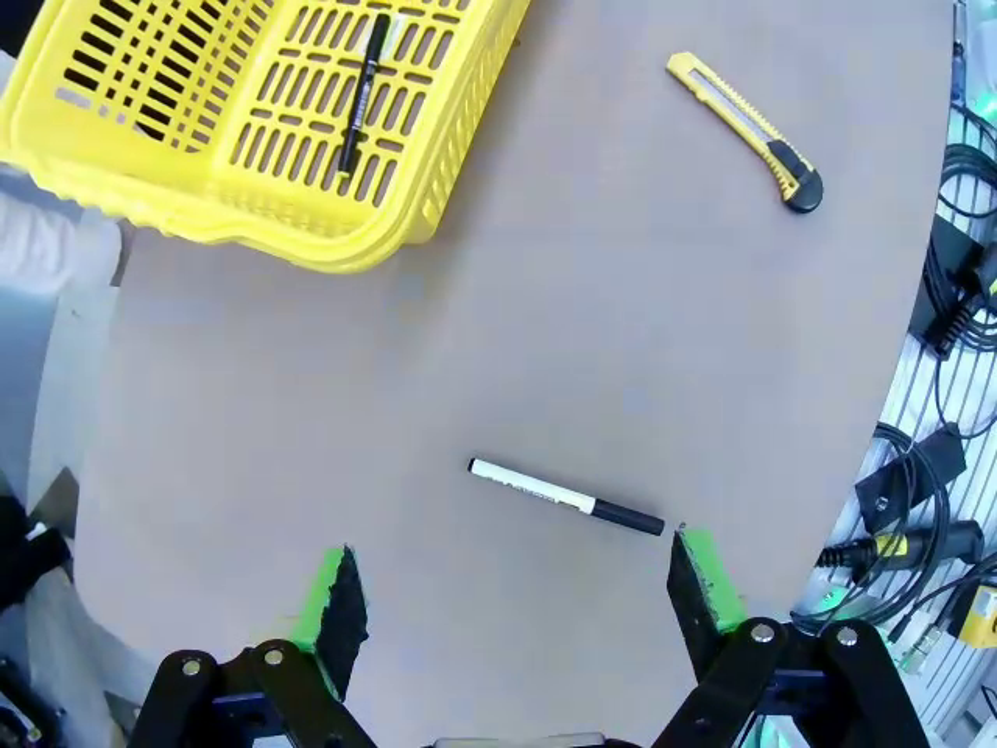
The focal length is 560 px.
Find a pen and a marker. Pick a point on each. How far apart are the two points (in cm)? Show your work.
Pen: at (382, 22), depth ≈ 34.5 cm
Marker: at (603, 510), depth ≈ 36.2 cm
Gap in the image plane ≈ 37.6 cm
Depth gap = 36.2 - 34.5 = 1.7 cm
Distance = sqrt(gap in the image plane^2 + depth gap^2) = sqrt(37.6^2 + 1.7^2) = 37.6 cm
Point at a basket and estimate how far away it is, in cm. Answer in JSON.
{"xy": [189, 117], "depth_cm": 32.7}
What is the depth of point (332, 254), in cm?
18.1
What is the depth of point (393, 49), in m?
0.354
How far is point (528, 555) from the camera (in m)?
0.381
